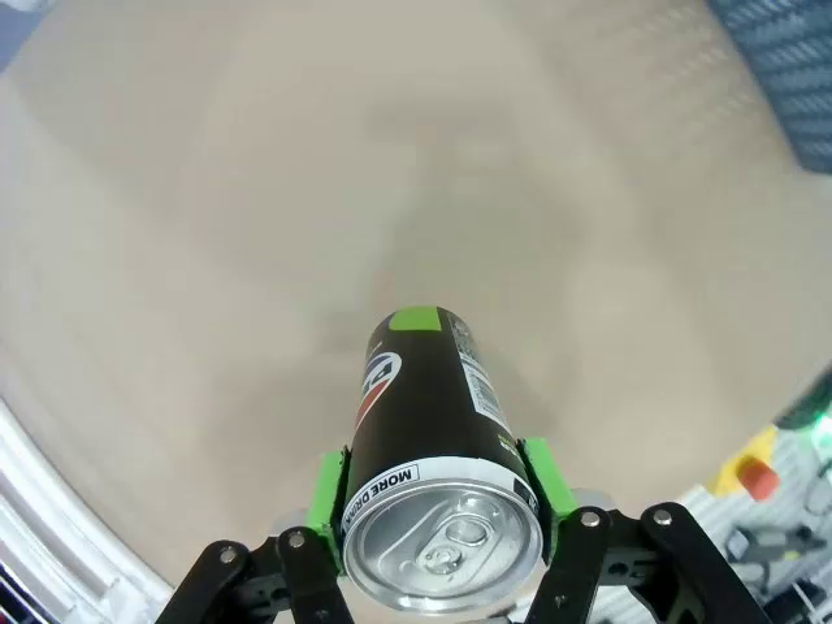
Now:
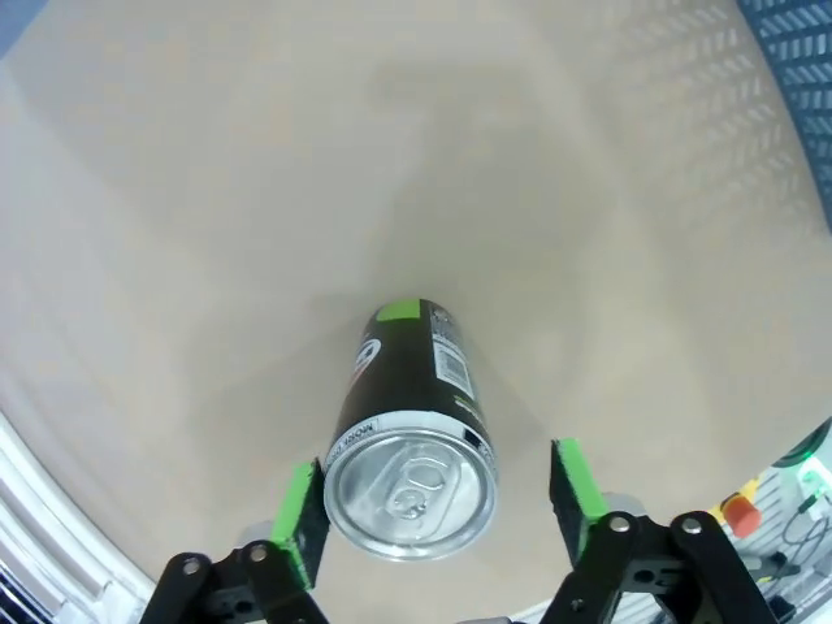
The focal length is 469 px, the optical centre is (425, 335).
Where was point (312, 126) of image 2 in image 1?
[297, 105]
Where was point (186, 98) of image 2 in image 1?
[182, 90]
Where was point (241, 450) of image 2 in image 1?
[243, 425]
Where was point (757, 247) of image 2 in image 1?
[731, 188]
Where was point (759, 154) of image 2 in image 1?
[720, 98]
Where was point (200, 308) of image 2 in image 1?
[200, 283]
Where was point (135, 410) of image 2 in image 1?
[140, 393]
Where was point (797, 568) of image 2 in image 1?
[824, 543]
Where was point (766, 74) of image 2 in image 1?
[717, 25]
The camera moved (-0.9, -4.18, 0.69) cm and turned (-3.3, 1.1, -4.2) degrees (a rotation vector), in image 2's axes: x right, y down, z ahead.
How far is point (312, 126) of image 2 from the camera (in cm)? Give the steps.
In image 1: (297, 105)
Lens distortion: too large to triangulate
Depth ≈ 22.4 cm
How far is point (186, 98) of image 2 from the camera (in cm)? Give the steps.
In image 1: (182, 90)
Lens distortion: too large to triangulate
Depth ≈ 21.4 cm
